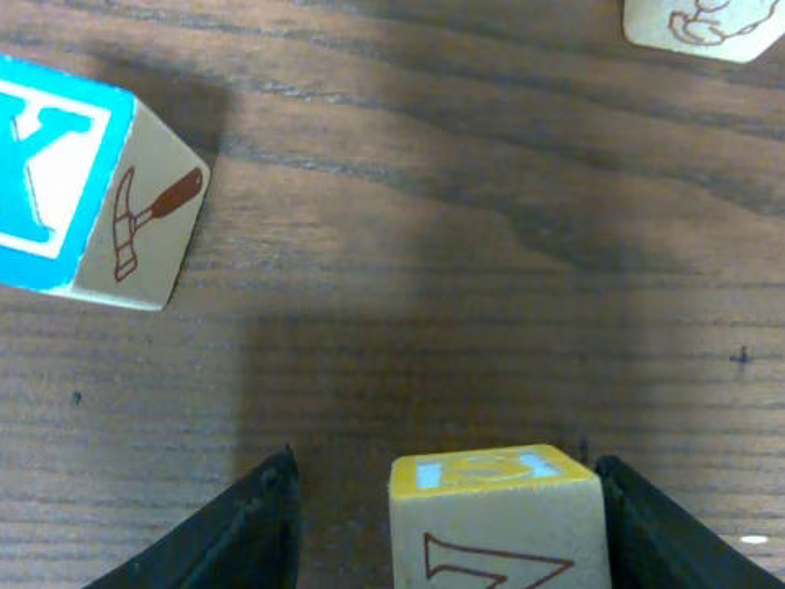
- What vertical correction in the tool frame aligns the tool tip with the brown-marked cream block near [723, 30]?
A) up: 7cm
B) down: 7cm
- A
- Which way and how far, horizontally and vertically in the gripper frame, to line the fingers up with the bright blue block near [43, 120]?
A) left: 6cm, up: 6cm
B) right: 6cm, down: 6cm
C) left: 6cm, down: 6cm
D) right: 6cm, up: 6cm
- A
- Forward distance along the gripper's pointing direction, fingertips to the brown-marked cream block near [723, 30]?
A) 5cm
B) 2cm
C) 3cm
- A
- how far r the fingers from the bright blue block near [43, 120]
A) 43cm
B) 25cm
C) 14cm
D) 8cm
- D
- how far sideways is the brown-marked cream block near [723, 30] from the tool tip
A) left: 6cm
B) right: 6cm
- B
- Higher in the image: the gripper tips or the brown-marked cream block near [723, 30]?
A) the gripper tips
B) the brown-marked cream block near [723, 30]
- B
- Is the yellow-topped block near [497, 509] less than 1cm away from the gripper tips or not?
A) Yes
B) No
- B
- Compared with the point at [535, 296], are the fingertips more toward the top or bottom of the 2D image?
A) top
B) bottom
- B
